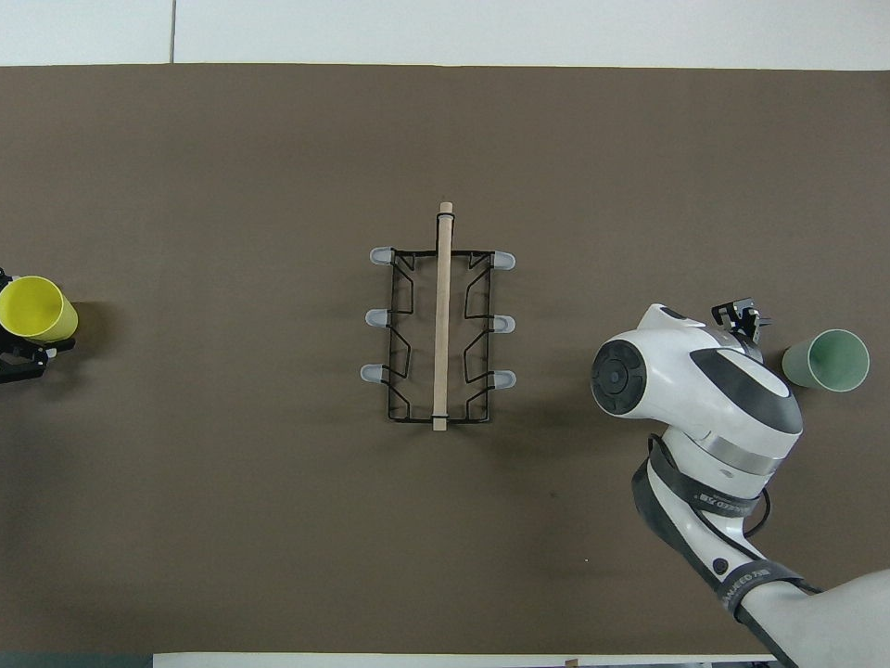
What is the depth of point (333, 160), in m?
0.89
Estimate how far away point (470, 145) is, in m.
0.89
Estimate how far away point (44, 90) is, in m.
0.90
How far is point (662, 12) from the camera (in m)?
0.92
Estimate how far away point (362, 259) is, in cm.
86.8
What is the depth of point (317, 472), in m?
0.84
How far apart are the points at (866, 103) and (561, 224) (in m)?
0.47
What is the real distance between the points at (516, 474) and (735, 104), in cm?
59.8
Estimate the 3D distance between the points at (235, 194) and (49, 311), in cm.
28.8
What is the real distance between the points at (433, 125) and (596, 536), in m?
0.60
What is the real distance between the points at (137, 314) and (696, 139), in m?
0.81
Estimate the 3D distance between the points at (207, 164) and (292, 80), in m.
0.17
